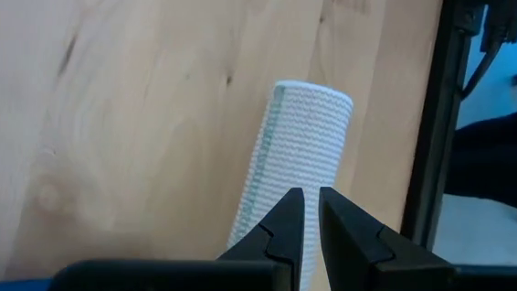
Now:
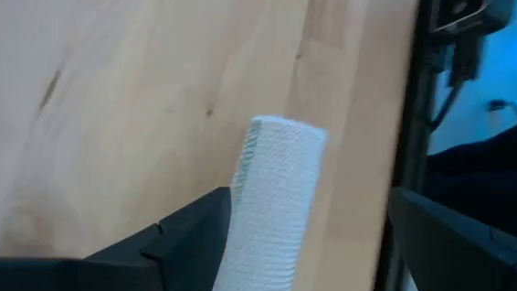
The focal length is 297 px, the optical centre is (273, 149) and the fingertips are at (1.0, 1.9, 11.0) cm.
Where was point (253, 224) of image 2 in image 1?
[279, 191]
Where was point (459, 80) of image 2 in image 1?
[495, 44]
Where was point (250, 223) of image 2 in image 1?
[276, 190]
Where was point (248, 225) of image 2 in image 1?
[274, 192]
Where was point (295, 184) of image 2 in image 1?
[322, 150]
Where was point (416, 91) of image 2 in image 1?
[445, 56]
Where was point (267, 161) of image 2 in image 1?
[292, 127]
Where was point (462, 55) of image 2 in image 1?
[499, 16]
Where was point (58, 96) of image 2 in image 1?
[76, 61]
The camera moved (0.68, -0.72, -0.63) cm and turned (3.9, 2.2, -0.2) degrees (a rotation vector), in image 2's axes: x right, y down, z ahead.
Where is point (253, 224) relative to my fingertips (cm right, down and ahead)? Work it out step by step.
Match in image 1: (279, 191)
Lens distortion: small
Corrected for the turn = (279, 191) rotated by (-3.9, -2.2, 0.2) degrees = (267, 212)
Shift in x = 267 - 253 = 14 px
Pixels from centre = 267 - 273 = -6 px
Depth = (focal length * move right - pixels from centre * move ahead) / shift = (297 * 0.68 - (-6) * (-0.63)) / 14 = (201.96 - 3.78) / 14 = 198.18 / 14 = 14.2 cm
Right of the camera = (x - centre x) * depth / focal length = (253 - 273) * 14.2 / 297 = -1.0 cm
Down from the camera = (y - centre y) * depth / focal length = (224 - 149) * 14.2 / 297 = 3.6 cm
Offset = (right, down, depth) - fingertips = (-1.0, 3.6, 14.2) - (1.0, 1.9, 11.0) = (-2.0, 1.7, 3.2) cm
Would the fingertips close on that exact spot? no
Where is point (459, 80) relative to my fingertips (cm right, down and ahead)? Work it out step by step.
Match in image 1: (495, 44)
Lens distortion: small
Corrected for the turn = (495, 44) rotated by (-3.9, -2.2, 0.2) degrees = (474, 69)
Shift in x = 474 - 459 = 15 px
Pixels from centre = 474 - 273 = 201 px
Depth = (focal length * move right - pixels from centre * move ahead) / shift = (297 * 0.68 - 201 * (-0.63)) / 15 = (201.96 - (-126.63)) / 15 = 328.59 / 15 = 21.9 cm
Right of the camera ≈ 13.9 cm
Down from the camera ≈ -5.1 cm
Offset = (right, down, depth) - fingertips = (13.9, -5.1, 21.9) - (1.0, 1.9, 11.0) = (12.9, -7.0, 10.9) cm
Would the fingertips close on that exact spot? no
